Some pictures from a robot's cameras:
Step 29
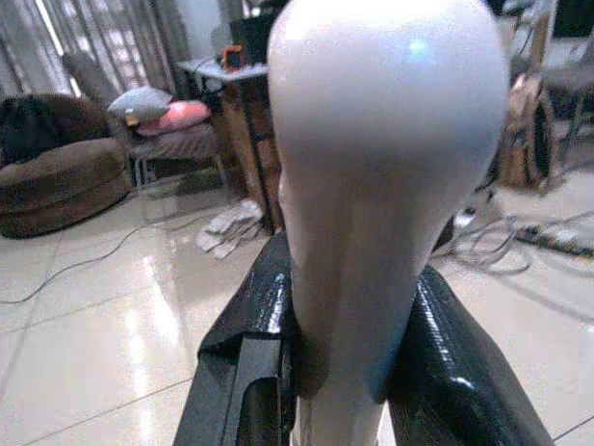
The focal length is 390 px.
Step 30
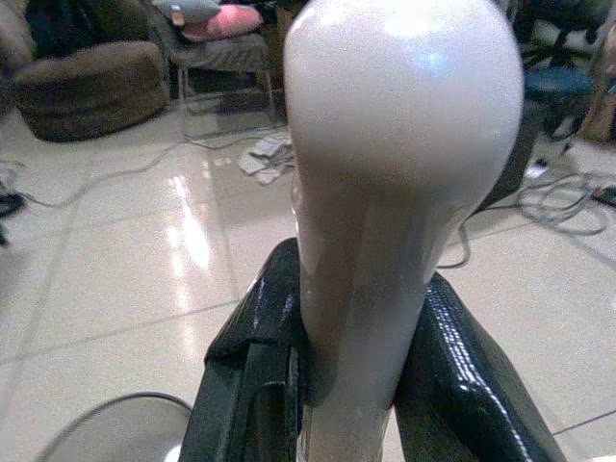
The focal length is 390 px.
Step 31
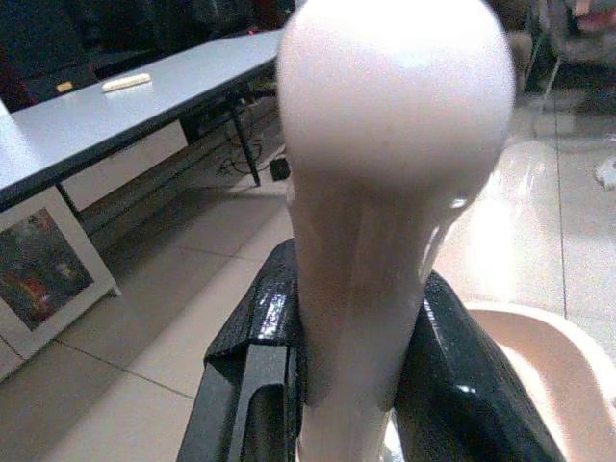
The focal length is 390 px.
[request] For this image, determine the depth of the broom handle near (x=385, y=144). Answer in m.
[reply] 0.058m
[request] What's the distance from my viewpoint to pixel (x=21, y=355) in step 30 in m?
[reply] 0.925m
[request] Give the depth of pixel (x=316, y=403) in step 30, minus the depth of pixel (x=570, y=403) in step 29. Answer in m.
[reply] -0.759m
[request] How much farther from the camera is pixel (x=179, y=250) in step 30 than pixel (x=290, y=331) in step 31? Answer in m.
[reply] 1.123m
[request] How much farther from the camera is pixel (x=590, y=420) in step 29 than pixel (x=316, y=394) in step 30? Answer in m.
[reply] 0.729m
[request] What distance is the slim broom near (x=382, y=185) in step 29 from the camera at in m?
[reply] 0.059m
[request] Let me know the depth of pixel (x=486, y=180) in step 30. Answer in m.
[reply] 0.064m
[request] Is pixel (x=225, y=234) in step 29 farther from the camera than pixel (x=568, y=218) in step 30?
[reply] Yes
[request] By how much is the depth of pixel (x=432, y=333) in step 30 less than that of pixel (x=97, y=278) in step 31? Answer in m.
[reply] 1.224m
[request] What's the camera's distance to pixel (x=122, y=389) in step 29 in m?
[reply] 1.047m
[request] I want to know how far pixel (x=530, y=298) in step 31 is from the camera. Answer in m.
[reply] 1.003m
